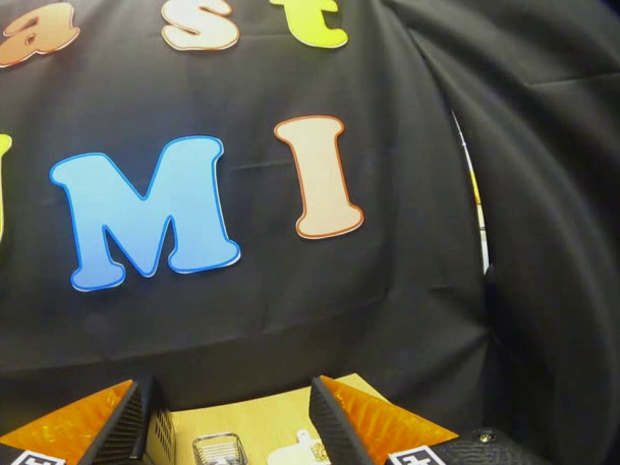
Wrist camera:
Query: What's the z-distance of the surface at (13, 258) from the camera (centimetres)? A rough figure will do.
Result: 44 cm
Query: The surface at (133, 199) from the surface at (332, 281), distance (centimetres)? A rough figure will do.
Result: 46 cm
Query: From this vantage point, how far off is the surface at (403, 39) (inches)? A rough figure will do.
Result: 32 in
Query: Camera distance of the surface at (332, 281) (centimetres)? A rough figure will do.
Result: 72 cm
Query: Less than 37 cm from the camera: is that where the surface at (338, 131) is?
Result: no
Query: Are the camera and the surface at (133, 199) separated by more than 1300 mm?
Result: no
